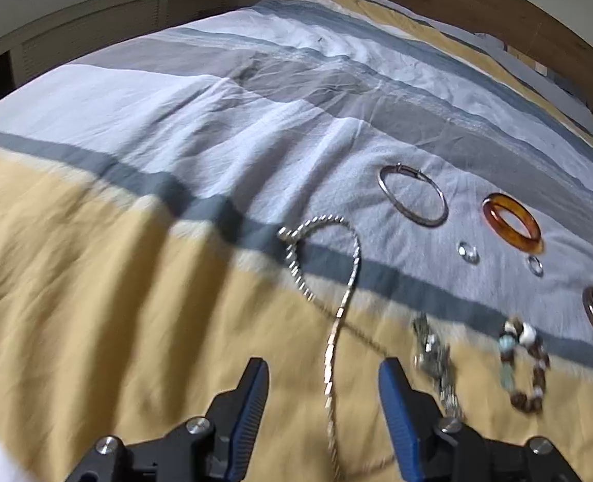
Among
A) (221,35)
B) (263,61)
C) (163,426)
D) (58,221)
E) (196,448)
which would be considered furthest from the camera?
(221,35)

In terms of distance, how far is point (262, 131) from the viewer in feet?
0.89

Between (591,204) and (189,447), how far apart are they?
685mm

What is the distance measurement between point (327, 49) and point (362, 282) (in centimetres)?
54.3

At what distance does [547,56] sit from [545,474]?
76.51 inches

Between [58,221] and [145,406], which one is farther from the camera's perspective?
[58,221]

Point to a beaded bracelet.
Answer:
(525, 369)

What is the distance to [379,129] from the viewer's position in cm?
32.5

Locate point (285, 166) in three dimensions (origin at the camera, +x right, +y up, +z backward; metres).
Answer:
(-0.009, 0.059, -0.244)

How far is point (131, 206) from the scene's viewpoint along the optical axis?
187 millimetres

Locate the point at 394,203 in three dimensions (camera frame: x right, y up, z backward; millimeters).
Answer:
(78, 31, -246)

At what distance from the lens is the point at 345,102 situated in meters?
0.35

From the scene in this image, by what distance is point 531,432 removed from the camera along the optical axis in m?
0.13

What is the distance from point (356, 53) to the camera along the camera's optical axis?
569mm

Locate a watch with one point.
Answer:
(434, 364)

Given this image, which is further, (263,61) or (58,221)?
(263,61)

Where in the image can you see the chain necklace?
(338, 318)

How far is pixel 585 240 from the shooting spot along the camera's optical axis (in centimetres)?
30.2

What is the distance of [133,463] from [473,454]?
0.09 meters

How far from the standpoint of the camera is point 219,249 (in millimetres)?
185
